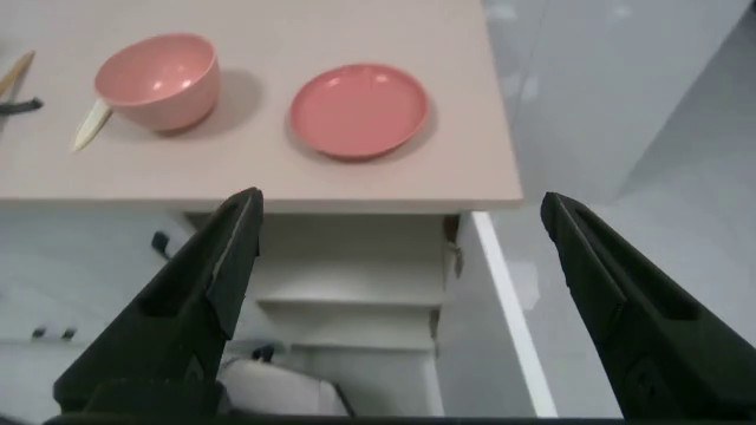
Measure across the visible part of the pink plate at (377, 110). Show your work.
Real size ≈ 17.2 cm
Edge pixels: (291, 110), (427, 110)
Size in pixels = 427 − 291 = 136 px
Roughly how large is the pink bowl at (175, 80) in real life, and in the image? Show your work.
Real size ≈ 14.1 cm
Edge pixels: (101, 96), (218, 71)
Size in pixels = √((218 − 101)² + (96 − 71)²) = 120 px
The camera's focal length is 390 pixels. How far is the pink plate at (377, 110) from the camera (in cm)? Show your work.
Distance = focal length × real size / size in pixels = 390 × 17.2 / 136 = 49.3 cm
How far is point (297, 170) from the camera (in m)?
0.458
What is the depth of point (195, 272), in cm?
9.2
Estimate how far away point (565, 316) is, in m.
1.096
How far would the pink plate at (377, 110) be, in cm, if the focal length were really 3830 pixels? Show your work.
Distance = focal length × real size / size in pixels = 3830 × 17.2 / 136 = 484.4 cm
